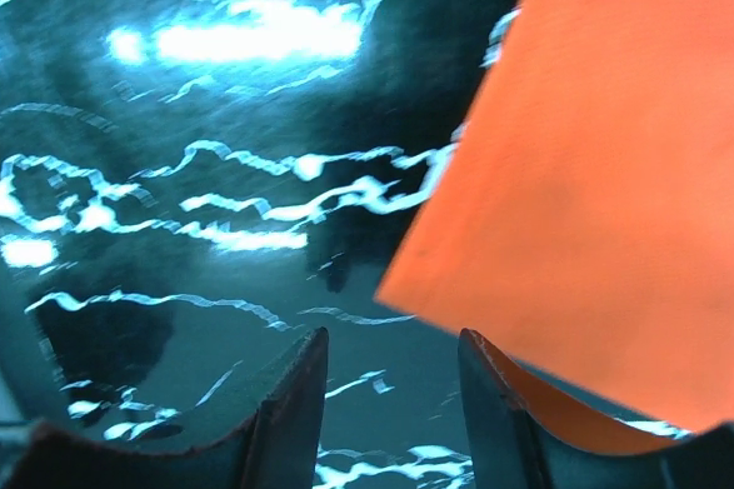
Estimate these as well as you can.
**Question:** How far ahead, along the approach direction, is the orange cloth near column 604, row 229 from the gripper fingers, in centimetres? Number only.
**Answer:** 2.5

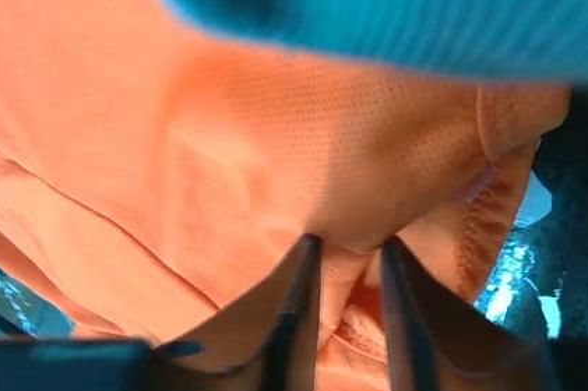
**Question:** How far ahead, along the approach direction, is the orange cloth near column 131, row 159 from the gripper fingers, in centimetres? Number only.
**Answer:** 4.7

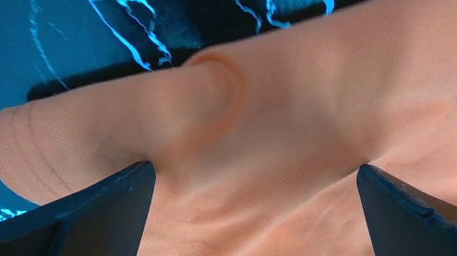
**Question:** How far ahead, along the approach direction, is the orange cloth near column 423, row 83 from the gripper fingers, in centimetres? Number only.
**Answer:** 1.7

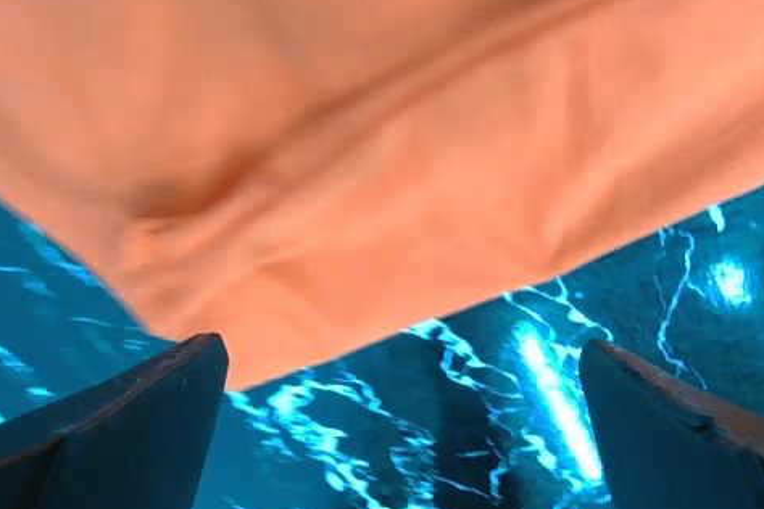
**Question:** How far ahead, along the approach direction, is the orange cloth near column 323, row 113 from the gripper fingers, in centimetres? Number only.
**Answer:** 9.8

